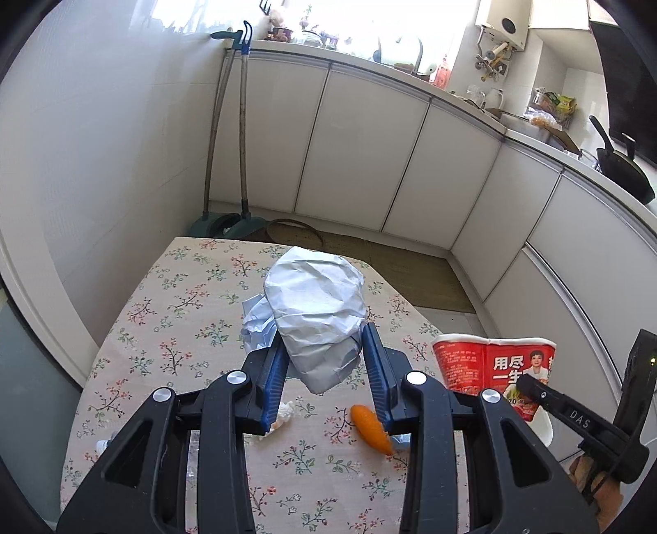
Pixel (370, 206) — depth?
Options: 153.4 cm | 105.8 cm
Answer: 105.8 cm
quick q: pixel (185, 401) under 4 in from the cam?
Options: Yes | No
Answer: Yes
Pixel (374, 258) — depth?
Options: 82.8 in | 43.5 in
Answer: 43.5 in
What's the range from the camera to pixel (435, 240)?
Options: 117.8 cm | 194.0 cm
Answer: 117.8 cm
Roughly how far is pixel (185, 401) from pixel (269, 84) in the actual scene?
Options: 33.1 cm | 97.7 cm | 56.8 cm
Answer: 97.7 cm
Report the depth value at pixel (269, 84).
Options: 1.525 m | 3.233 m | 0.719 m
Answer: 0.719 m
